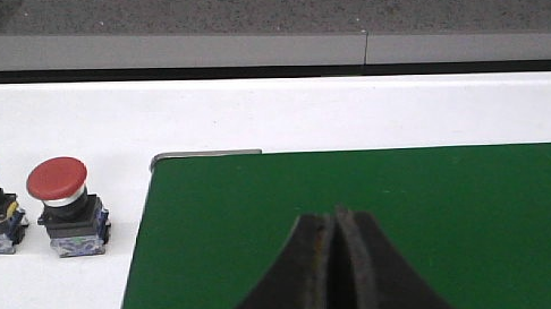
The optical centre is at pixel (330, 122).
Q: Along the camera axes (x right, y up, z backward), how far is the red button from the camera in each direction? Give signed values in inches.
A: [-7.3, -1.5, -15.1]
